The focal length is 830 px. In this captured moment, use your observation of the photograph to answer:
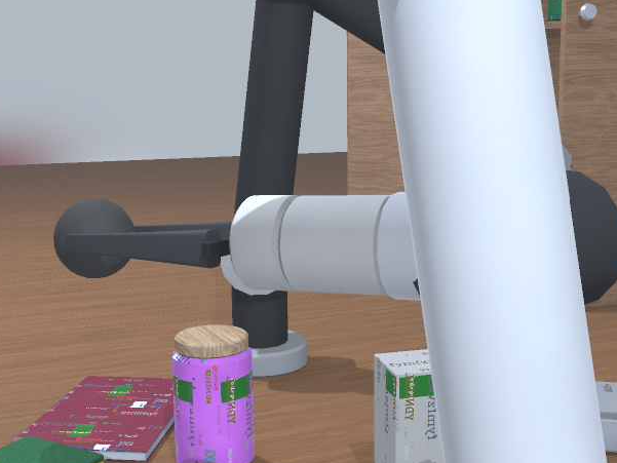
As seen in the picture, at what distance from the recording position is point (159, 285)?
173.4 cm

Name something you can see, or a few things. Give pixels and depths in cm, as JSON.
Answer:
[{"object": "ball", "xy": [91, 223], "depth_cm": 56.7}, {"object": "jar", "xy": [213, 400], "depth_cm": 84.4}, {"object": "book", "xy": [111, 417], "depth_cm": 99.6}]

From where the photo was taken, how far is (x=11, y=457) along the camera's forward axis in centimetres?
84.6

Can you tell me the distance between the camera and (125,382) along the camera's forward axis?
43.97 inches

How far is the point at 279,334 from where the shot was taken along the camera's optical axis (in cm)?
119.2

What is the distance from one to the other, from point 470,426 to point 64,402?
0.83m

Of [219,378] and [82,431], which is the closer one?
[219,378]

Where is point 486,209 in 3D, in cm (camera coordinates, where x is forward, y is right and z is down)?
(30.1, 6.4, -0.8)

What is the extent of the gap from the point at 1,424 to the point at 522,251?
870mm

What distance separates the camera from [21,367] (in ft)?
4.02

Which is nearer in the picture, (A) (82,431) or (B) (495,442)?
(B) (495,442)

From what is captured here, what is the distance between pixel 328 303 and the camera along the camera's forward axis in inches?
61.87

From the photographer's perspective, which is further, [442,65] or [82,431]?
[82,431]

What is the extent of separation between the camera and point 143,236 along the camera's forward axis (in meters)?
0.53

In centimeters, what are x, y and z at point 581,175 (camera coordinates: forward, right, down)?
(46.7, 15.4, -3.2)

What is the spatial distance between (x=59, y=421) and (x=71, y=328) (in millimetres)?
458

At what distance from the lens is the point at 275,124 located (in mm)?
1132

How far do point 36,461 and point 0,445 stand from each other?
140 mm
